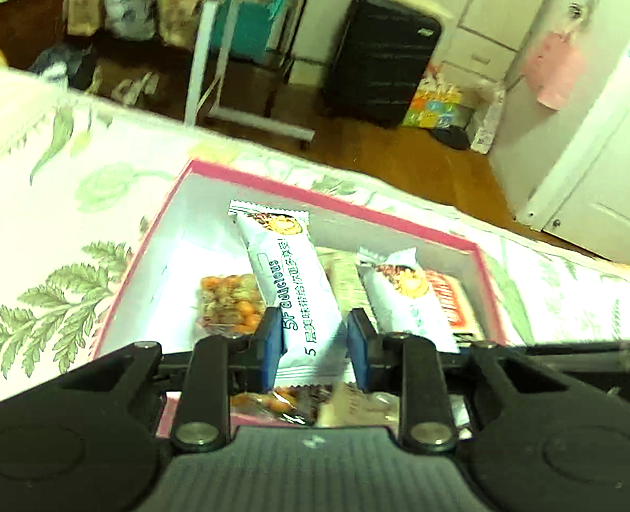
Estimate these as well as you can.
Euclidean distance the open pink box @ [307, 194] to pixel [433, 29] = 51.7 inches.
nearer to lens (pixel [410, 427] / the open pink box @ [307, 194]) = Pixel [410, 427].
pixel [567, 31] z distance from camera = 45.9 inches.
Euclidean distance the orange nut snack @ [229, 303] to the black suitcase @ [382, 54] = 54.1 inches.
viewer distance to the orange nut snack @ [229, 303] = 12.8 inches.
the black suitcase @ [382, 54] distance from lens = 54.6 inches.
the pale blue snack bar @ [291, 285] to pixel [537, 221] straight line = 63.0 inches.
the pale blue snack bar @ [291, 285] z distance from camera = 6.6 inches.
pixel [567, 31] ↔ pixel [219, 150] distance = 58.9 inches.
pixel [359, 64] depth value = 56.1 inches.
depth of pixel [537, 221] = 57.6 inches.
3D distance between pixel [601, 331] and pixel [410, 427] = 24.1 inches.
